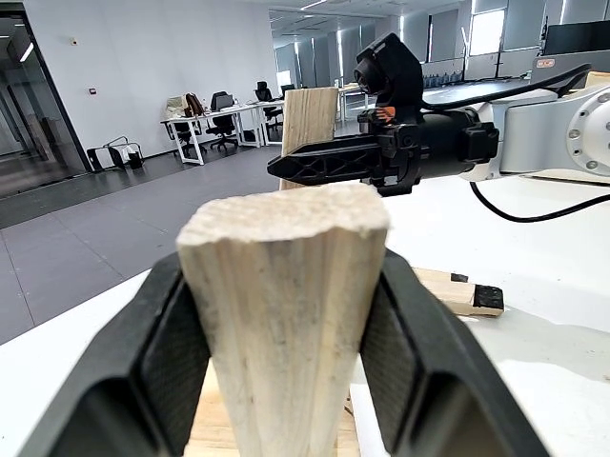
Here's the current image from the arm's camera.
Find the distance between the point at <398, 116> and the camera. No need to be exact. Spell it out. Eight inches.
How far away from the viewer does the point at <498, 107> sit? No need to be exact. Spell it out. Eight inches.
Checking: how far is the point at <417, 159> from my camera right now? No need to be exact. Spell it out. Eight inches.
